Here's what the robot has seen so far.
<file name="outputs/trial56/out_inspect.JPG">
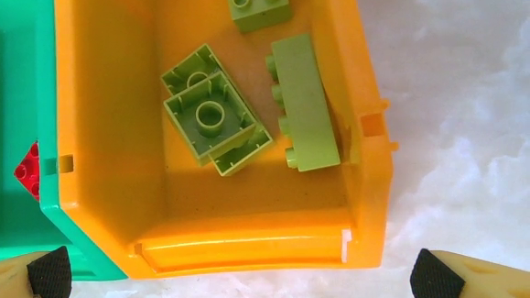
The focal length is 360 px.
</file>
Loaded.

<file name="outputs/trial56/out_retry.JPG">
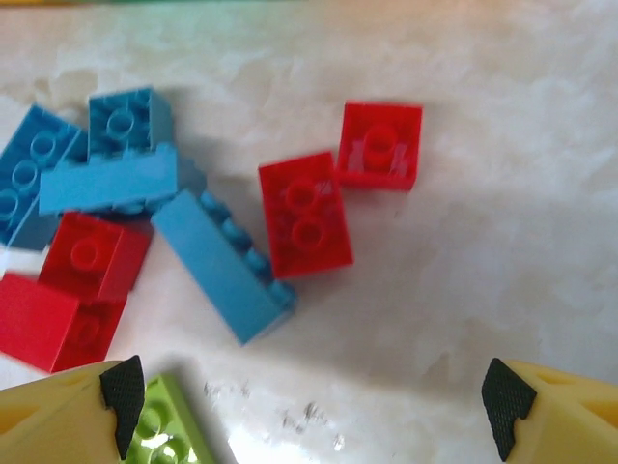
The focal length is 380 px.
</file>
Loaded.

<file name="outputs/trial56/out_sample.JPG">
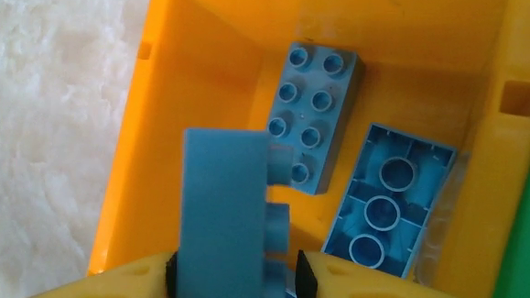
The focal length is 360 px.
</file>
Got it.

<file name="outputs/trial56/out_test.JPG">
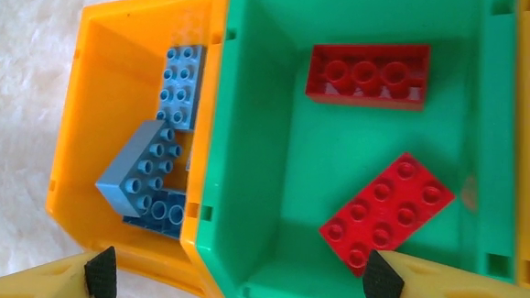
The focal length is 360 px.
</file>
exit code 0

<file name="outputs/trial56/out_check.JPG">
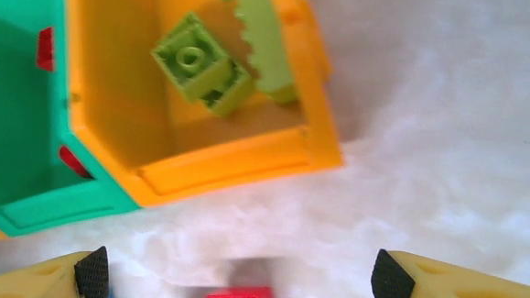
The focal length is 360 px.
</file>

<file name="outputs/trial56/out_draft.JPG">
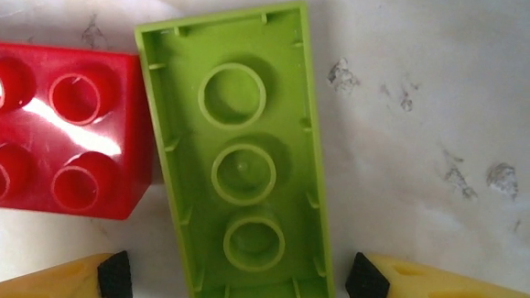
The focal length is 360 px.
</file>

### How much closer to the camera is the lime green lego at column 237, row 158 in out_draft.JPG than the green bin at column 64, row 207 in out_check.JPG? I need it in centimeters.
15.6 cm

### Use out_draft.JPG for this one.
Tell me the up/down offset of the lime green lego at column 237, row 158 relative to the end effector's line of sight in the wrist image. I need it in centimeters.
up: 3.5 cm

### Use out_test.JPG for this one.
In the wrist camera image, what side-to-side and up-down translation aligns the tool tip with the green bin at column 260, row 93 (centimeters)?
right: 1.3 cm, up: 0.6 cm

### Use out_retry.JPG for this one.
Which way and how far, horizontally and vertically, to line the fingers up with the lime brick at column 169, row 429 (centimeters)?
left: 5.9 cm, down: 6.9 cm

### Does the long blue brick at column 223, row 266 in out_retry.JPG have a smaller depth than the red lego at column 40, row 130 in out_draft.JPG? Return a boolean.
false

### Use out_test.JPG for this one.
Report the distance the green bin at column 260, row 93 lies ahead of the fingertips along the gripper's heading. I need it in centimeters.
11.9 cm

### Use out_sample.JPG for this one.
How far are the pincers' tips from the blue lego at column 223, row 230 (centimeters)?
2.0 cm

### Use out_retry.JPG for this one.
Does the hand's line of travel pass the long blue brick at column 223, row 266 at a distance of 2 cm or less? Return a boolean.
false

